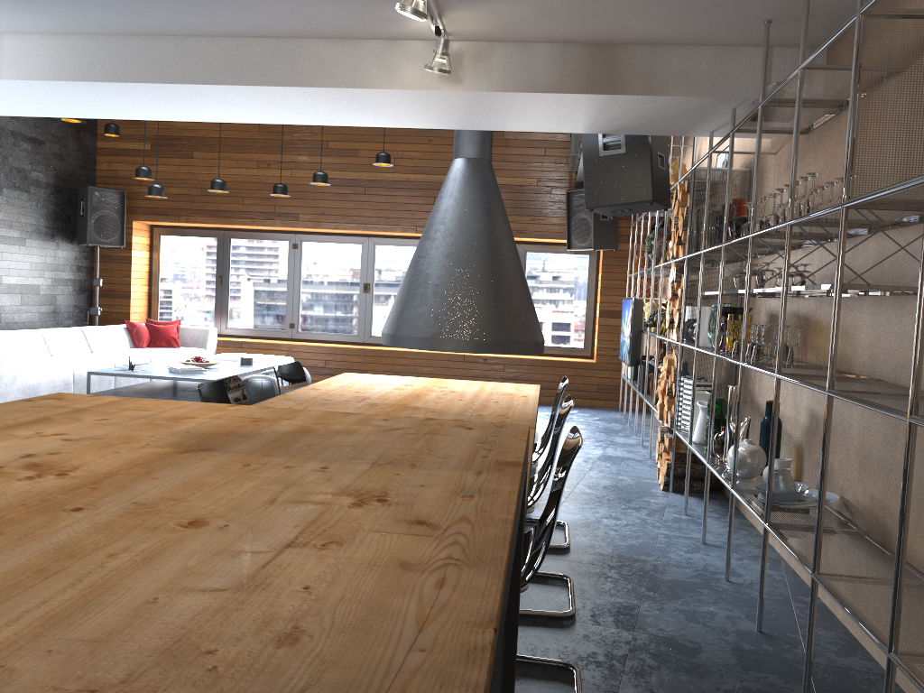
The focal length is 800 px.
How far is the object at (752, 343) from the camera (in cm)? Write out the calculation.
Endpoints: (753, 323), (750, 364)
Real size ≈ 19.2 cm
Size in the image = √((753 - 750)² + (364 - 323)²) = 41 px
Depth = focal length · real size / size in the image = 800 · 19.2 / 41 = 374.6 cm
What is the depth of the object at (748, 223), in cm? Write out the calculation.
Endpoints: (748, 202), (745, 236)
Real size ≈ 17.1 cm
Size in the image = √((748 - 745)² + (236 - 202)²) = 34 px
Depth = focal length · real size / size in the image = 800 · 17.1 / 34 = 402.4 cm
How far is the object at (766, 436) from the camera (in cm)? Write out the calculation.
Endpoints: (770, 400), (767, 465)
Real size ≈ 31.8 cm
Size in the image = √((770 - 767)² + (465 - 400)²) = 65 px
Depth = focal length · real size / size in the image = 800 · 31.8 / 65 = 391.4 cm
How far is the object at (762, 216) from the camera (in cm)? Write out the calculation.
Endpoints: (763, 195), (760, 231)
Real size ≈ 16.7 cm
Size in the image = √((763 - 760)² + (231 - 195)²) = 36 px
Depth = focal length · real size / size in the image = 800 · 16.7 / 36 = 371.1 cm
